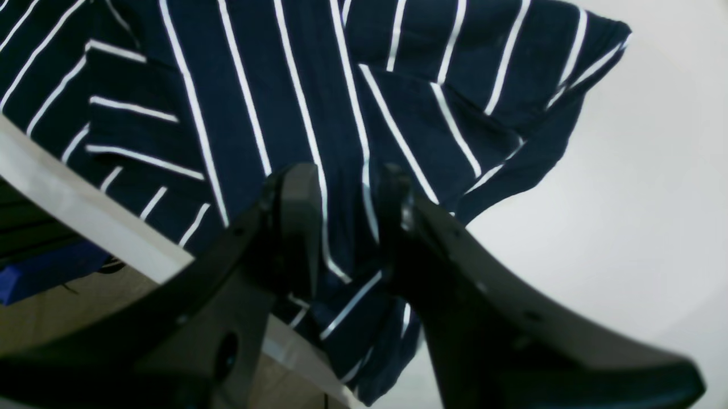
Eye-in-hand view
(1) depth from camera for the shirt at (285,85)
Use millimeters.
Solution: 167 mm.
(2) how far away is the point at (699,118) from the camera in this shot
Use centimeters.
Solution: 19.4 cm.
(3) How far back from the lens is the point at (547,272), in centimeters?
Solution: 20.5 cm.
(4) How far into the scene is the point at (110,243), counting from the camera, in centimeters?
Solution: 19.5 cm.
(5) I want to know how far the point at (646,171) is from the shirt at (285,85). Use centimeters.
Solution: 22.9 cm.
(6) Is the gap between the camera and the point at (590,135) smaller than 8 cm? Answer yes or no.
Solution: No.
